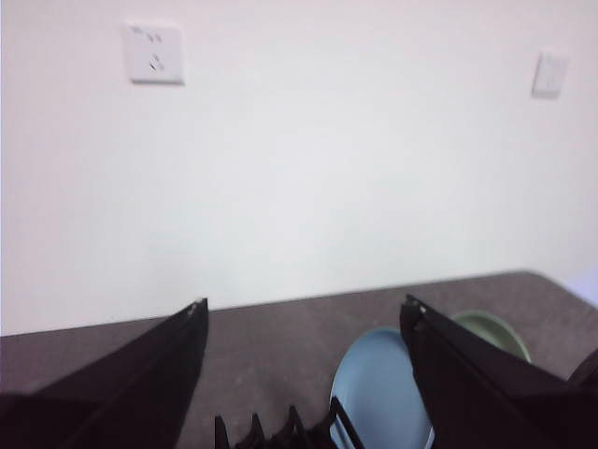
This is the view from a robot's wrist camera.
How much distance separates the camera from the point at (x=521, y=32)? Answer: 91.1 cm
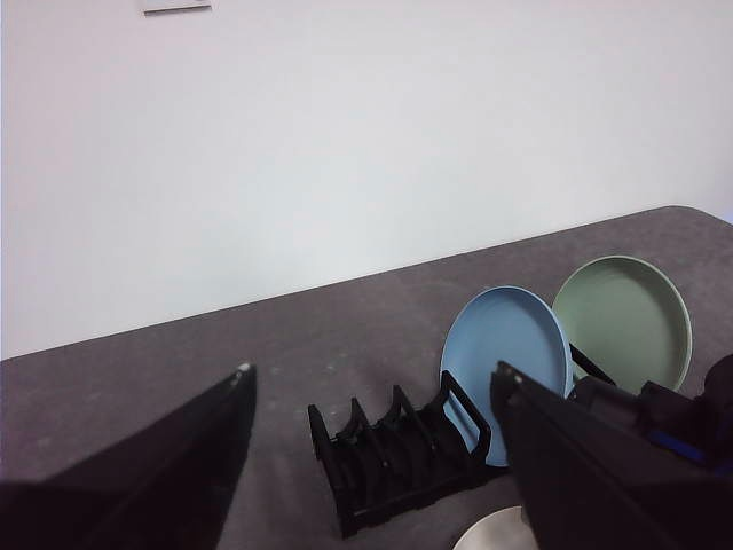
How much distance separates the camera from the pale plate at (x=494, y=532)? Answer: 51.4 cm
